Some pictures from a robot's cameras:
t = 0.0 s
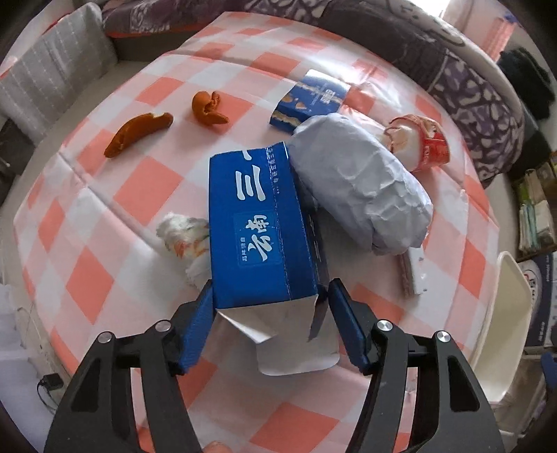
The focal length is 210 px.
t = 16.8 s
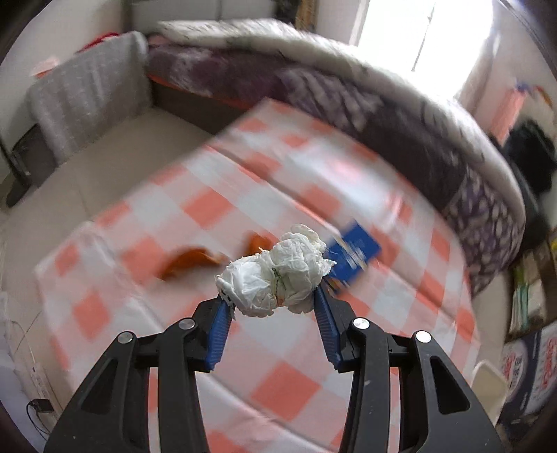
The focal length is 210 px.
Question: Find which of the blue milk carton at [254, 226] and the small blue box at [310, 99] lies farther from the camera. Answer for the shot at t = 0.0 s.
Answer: The small blue box

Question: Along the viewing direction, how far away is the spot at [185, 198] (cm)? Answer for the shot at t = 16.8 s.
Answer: 30.1 centimeters

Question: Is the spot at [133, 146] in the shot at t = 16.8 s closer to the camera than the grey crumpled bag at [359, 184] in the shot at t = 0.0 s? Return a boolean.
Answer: False

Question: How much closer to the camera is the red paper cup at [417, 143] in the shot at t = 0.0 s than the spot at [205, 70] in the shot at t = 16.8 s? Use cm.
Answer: 44.6 centimeters

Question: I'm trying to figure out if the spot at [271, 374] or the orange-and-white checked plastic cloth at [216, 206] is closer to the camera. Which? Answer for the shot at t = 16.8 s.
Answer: The spot at [271, 374]

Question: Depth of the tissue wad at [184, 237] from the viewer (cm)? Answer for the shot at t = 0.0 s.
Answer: 13.6 centimeters

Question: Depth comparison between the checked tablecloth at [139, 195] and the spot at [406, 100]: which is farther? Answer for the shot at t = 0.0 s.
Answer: The spot at [406, 100]

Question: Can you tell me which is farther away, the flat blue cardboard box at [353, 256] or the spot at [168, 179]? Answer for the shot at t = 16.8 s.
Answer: The spot at [168, 179]

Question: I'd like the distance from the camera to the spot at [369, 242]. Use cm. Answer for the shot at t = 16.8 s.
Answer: 27.7 centimeters

